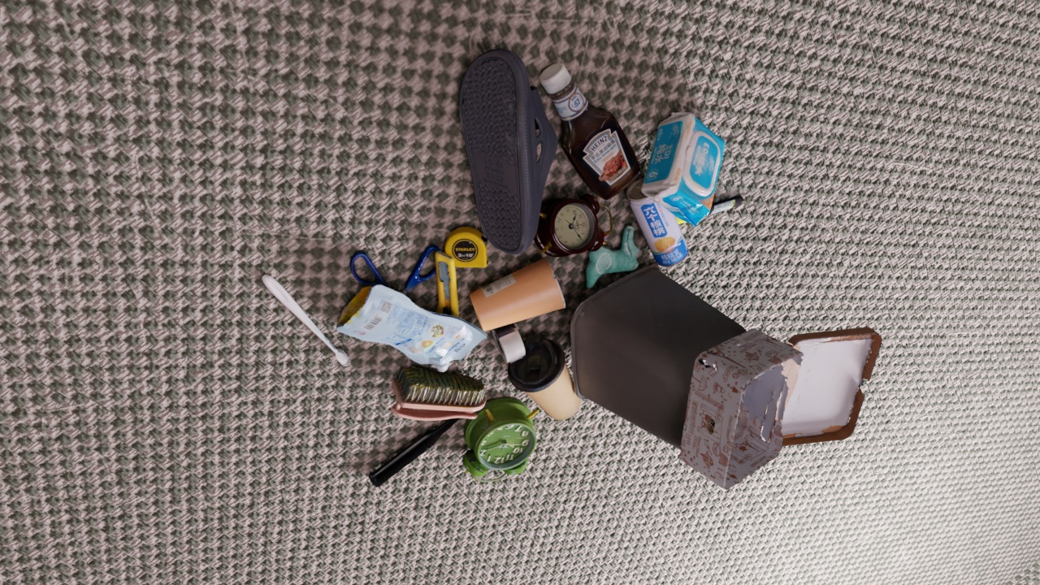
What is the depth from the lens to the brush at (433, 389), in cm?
112.1
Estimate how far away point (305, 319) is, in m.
1.000
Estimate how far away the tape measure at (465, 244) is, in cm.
101.6
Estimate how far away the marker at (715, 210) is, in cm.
113.0
